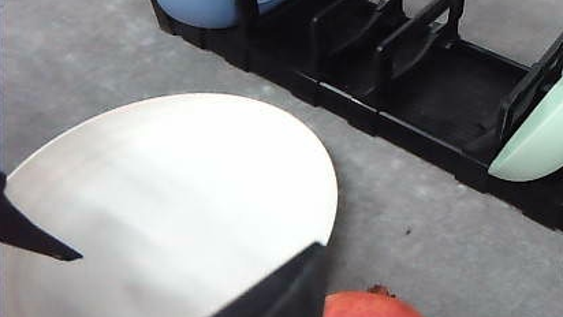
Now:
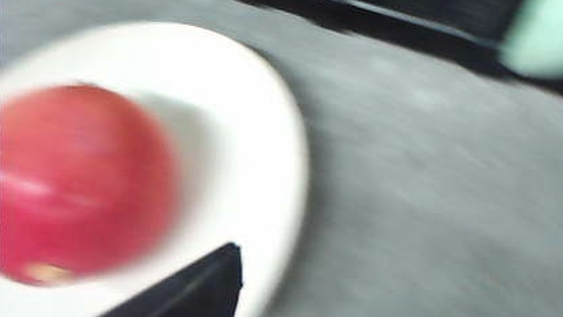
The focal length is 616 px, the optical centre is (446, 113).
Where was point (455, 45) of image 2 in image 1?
[451, 158]
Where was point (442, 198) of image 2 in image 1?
[422, 259]
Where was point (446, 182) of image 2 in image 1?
[427, 249]
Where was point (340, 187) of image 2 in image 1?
[351, 239]
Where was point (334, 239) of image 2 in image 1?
[340, 273]
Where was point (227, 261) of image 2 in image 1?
on the gripper
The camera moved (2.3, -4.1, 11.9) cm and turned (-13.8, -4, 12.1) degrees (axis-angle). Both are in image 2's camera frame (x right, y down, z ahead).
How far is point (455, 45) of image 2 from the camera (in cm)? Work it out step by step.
In image 1: (451, 158)
Lens distortion: small
With the camera's turn undone = (451, 158) rotated by (13.8, 4, -12.1) degrees = (488, 3)
Shift in y = 3 − 45 = -42 px
Pixels from centre = 3 − 113 = -110 px
Depth = (focal length × move down − pixels from centre × move ahead) / shift = (616 × (-4.1) − (-110) × 11.9) / (-42) = (-2525.6 − (-1309)) / (-42) = -1216.6 / (-42) = 29.0 cm
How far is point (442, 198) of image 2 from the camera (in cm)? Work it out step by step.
In image 1: (422, 259)
Lens distortion: small
With the camera's turn undone = (422, 259) rotated by (13.8, 4, -12.1) degrees = (480, 106)
Shift in y = 106 − 198 = -92 px
Pixels from centre = 106 − 113 = -7 px
Depth = (focal length × move down − pixels from centre × move ahead) / shift = (616 × (-4.1) − (-7) × 11.9) / (-92) = (-2525.6 − (-83.3)) / (-92) = -2442.3 / (-92) = 26.5 cm
